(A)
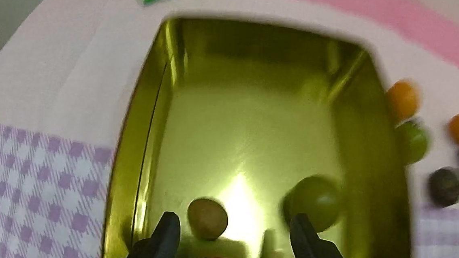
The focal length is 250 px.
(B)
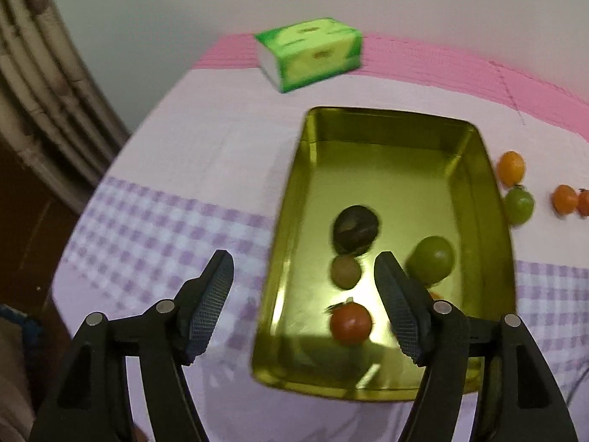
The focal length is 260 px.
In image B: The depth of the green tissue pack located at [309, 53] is thirty-one centimetres.
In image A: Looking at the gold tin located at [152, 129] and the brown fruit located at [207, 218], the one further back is the gold tin.
